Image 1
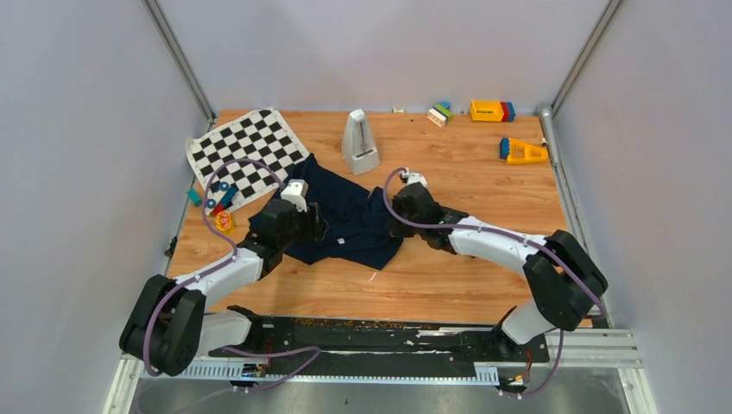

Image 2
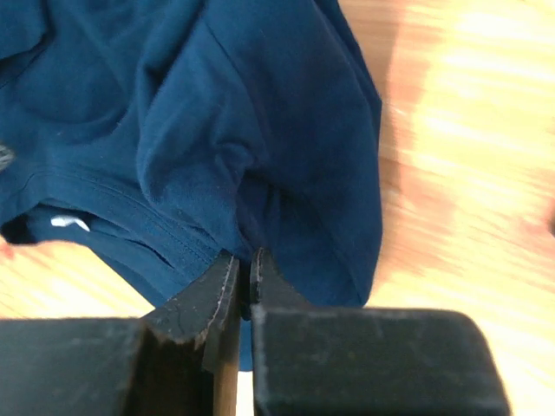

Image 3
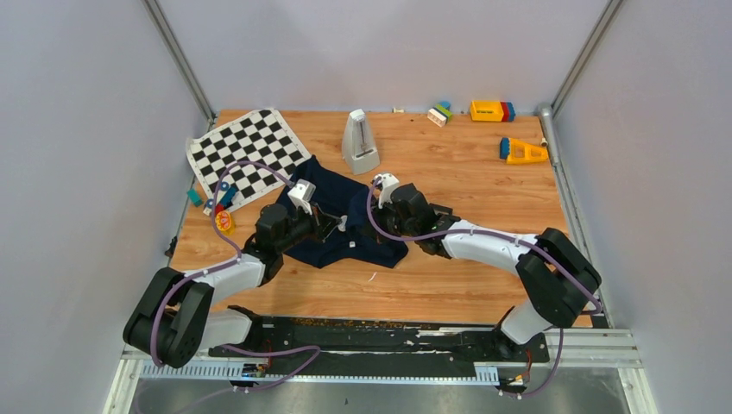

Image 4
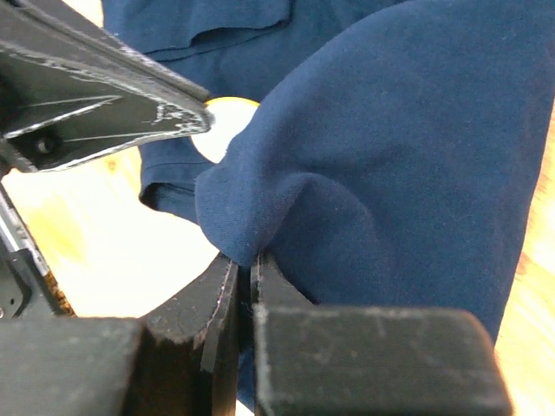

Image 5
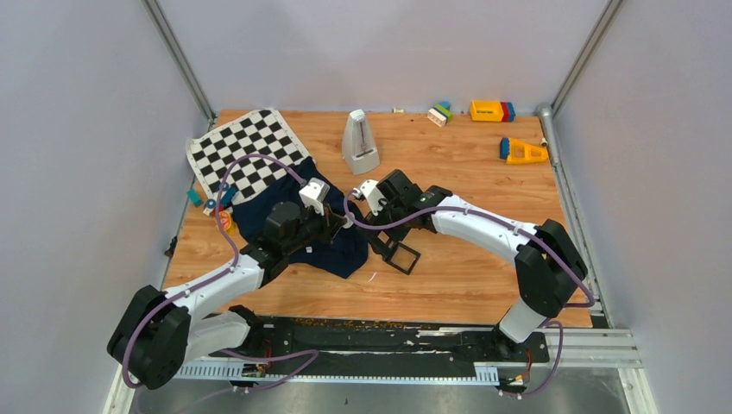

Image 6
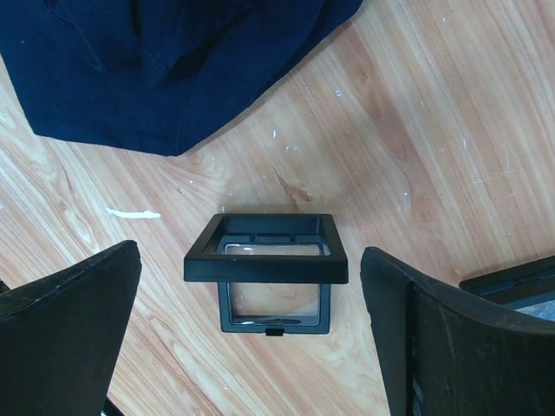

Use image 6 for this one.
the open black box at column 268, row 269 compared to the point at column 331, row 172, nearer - The open black box at column 268, row 269.
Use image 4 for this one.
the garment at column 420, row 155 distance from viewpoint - 15.0 cm.
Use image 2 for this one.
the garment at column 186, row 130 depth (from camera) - 16.5 cm.
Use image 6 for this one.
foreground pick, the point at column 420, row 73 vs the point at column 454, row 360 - The point at column 454, row 360.
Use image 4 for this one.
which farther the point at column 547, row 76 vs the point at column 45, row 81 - The point at column 547, row 76.
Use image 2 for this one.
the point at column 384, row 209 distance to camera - 19.3 cm.
